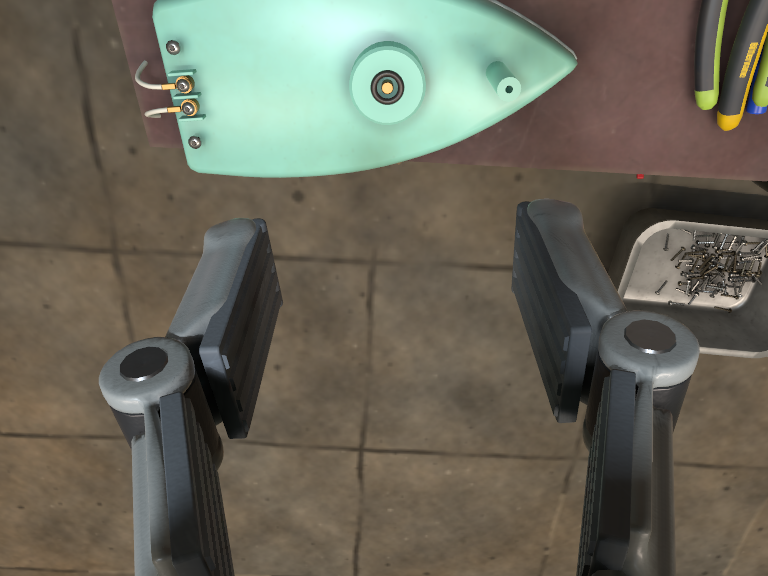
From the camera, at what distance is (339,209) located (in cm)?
91.8

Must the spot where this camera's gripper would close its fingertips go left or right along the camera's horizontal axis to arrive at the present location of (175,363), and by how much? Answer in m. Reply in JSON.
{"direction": "left", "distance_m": 0.037}

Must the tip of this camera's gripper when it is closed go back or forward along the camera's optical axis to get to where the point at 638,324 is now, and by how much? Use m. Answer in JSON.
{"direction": "back", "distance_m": 0.036}

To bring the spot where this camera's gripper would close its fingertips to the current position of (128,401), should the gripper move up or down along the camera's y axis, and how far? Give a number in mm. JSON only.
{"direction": "down", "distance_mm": 19}

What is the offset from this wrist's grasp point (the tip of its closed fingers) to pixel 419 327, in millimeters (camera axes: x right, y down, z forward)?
(57, 66, 888)

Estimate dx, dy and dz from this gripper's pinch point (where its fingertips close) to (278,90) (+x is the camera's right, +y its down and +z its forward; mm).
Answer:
(-57, -102, 186)

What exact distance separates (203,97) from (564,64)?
0.615 ft

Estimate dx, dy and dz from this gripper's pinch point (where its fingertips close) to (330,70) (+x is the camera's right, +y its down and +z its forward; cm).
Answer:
(-3.0, -11.1, 18.0)

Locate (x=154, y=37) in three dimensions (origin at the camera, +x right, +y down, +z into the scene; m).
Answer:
(-0.123, -0.134, 0.330)

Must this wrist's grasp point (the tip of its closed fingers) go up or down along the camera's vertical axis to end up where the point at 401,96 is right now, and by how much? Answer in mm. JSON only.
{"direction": "up", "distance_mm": 94}

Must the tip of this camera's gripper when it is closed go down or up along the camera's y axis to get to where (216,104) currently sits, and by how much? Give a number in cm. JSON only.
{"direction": "up", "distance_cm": 9.6}

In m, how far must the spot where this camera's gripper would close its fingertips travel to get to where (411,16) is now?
0.214

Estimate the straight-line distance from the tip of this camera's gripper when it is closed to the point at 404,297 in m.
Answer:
0.859

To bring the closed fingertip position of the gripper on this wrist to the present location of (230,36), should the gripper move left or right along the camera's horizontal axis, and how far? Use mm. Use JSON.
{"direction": "left", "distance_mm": 79}

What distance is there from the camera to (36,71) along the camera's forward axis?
822mm

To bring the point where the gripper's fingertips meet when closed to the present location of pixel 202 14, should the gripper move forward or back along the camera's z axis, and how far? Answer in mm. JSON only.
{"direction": "forward", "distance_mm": 167}

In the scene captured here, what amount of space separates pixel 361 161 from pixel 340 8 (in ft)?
0.256

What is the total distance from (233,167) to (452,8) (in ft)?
0.467

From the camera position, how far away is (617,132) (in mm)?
354

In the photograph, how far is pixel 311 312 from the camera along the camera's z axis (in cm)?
101.1
